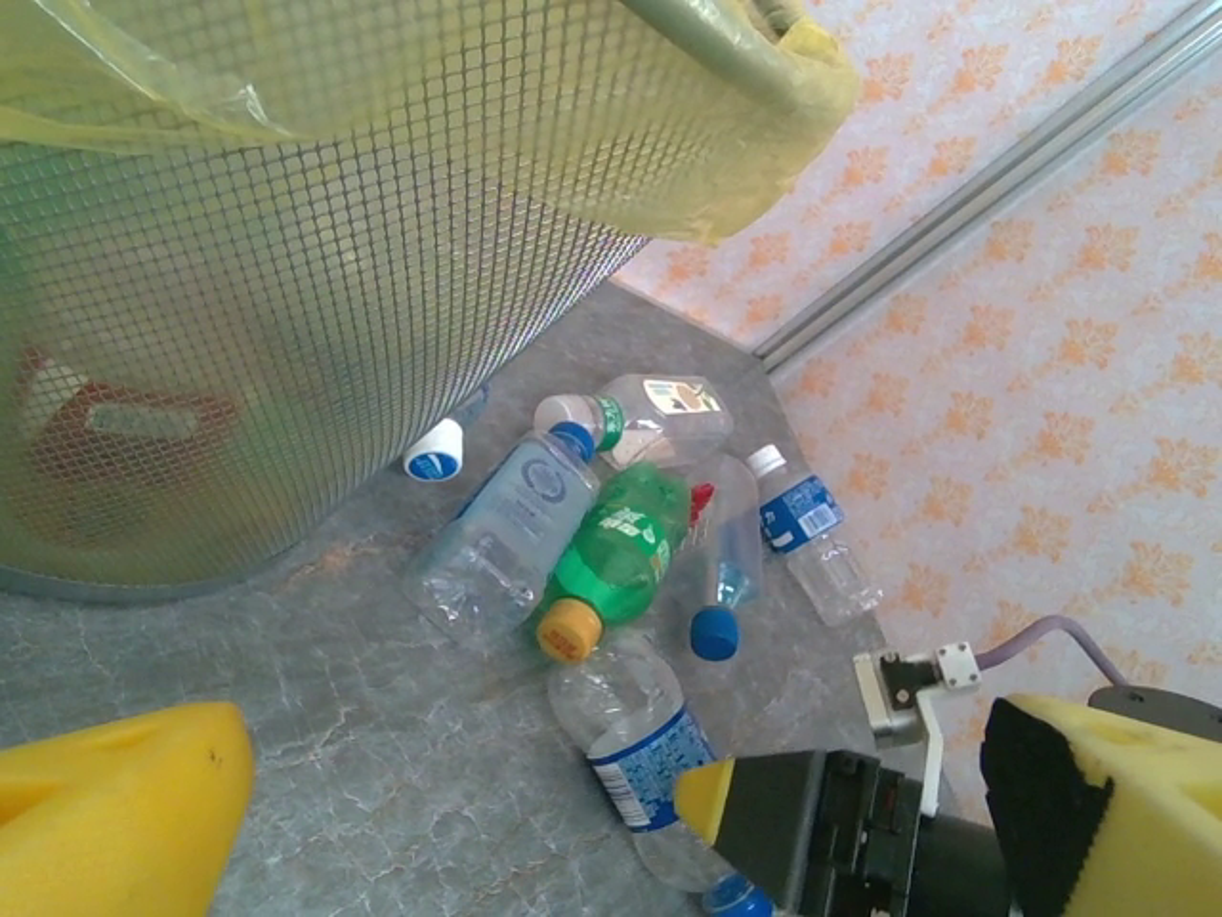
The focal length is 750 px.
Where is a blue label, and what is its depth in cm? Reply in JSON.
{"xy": [638, 774], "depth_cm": 36.9}
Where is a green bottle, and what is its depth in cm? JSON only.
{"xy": [608, 574], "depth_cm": 40.9}
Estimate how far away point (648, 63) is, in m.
0.129
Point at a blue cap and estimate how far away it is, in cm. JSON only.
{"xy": [715, 629], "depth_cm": 46.9}
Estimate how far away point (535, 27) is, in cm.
11.9
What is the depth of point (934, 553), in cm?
77.2
